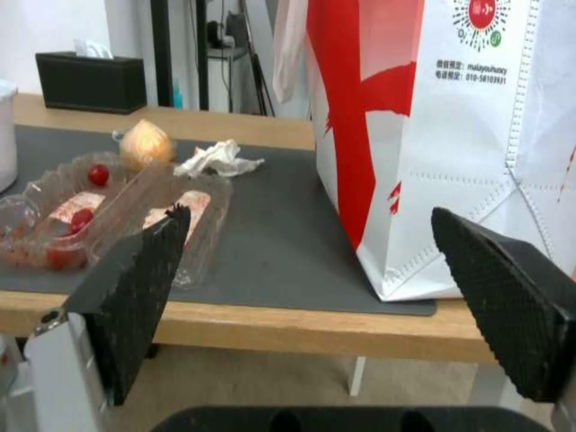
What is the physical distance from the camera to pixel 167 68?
947mm

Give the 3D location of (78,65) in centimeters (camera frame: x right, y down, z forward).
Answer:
(-50.1, -26.4, 69.4)

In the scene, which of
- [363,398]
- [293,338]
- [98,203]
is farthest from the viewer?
[363,398]

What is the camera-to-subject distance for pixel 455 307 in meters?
0.28

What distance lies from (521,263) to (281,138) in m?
0.62

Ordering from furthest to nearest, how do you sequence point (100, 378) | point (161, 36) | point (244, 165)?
point (161, 36) > point (244, 165) > point (100, 378)

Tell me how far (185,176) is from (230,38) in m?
2.01

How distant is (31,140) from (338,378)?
3.820 ft

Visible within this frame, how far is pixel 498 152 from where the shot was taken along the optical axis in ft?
0.80

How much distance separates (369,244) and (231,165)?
0.906 ft

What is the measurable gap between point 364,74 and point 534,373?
216 mm

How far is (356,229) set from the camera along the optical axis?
29.6cm

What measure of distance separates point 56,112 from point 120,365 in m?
0.84

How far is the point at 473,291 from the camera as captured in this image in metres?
0.10

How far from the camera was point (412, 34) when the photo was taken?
215 mm

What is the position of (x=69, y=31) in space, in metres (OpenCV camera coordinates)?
(-0.586, -0.364, 0.780)

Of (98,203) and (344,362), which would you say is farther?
(344,362)

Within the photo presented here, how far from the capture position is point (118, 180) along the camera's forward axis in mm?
433

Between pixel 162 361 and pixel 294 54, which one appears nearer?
pixel 294 54

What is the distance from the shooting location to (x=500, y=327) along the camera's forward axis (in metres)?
0.09

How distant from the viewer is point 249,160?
1.811ft

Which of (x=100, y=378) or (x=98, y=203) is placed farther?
(x=98, y=203)

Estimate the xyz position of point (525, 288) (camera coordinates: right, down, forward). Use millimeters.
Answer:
(63, 15, 76)
